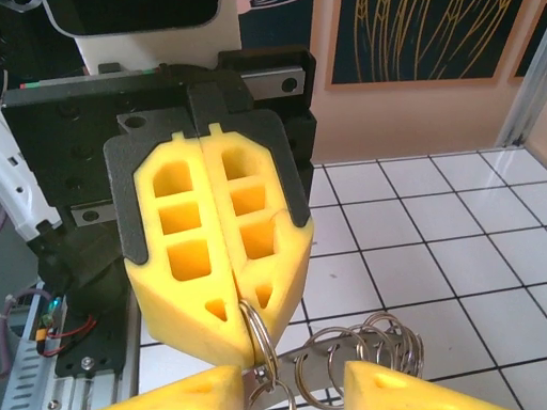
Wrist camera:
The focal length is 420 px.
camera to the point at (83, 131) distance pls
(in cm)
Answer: Around 13.3 cm
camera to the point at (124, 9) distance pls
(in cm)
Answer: Around 11.7 cm
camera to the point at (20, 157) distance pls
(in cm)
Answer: Around 39.6 cm
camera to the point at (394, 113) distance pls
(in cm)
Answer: Around 78.6 cm
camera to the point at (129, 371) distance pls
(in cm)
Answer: Around 45.3 cm
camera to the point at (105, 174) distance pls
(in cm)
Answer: Around 14.8 cm
